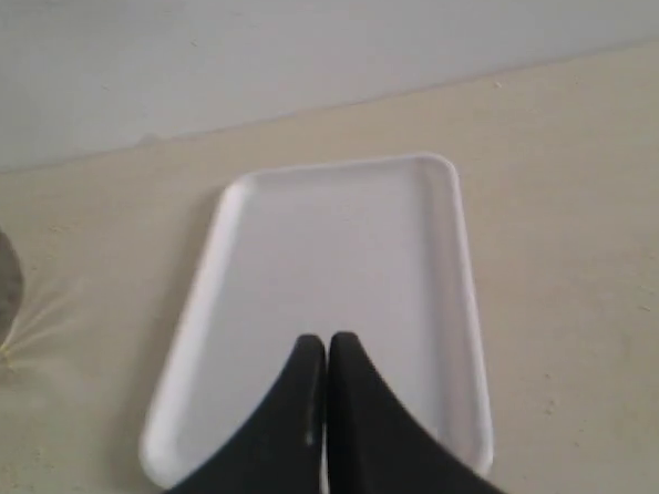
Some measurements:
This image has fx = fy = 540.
Operator: Between the point at (70, 370) and the point at (372, 197), which is further from where the shot was taken?
Robot: point at (372, 197)
Operator: Does the point at (559, 27) sit beyond the 50 in mark from the camera?
Robot: No.
Operator: Compute the depth of the point at (69, 156) in camera coordinates. Use inches. Number only.
Robot: 22.7
